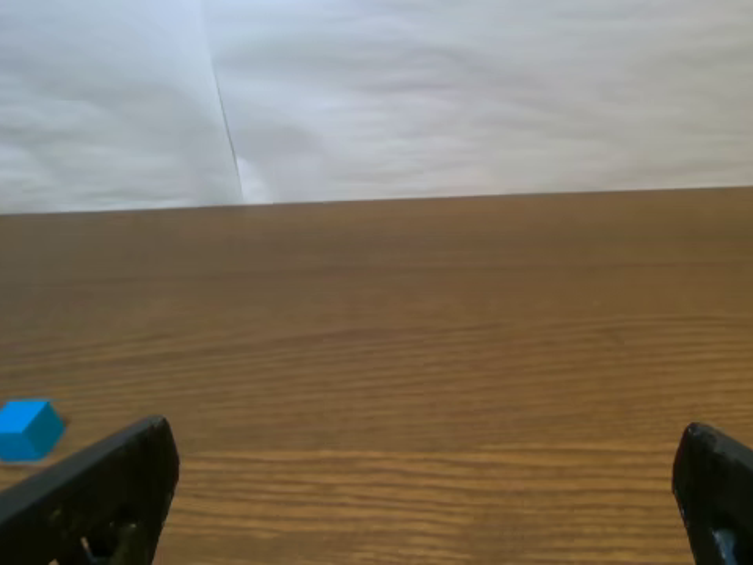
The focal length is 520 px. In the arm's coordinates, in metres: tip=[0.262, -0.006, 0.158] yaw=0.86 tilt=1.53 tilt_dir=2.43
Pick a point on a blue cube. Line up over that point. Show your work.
Blue cube: pixel (21, 427)
Where the gripper would land: below the image
Error right in the image ≈ -0.251 m
Error up in the image ≈ 0.148 m
Image right, in the arm's axes = (cos(yaw), sin(yaw)) = (cos(0.86), sin(0.86)) = (0.652, 0.758)
Image up, in the arm's axes = (-sin(yaw), cos(yaw)) = (-0.758, 0.652)
Move = error right × image right + error up × image up = -0.251 × (0.652, 0.758) + 0.148 × (-0.758, 0.652) = (-0.276, -0.094) m
Goal = tip + move = (0.262, -0.006) + (-0.276, -0.094) = (-0.014, -0.100) m
Distance to move = √((-0.276)² + (-0.094)²) = 0.292 m
Lined up to begin with (within 0.02 m)? 0.292 ≥ 0.02, so no
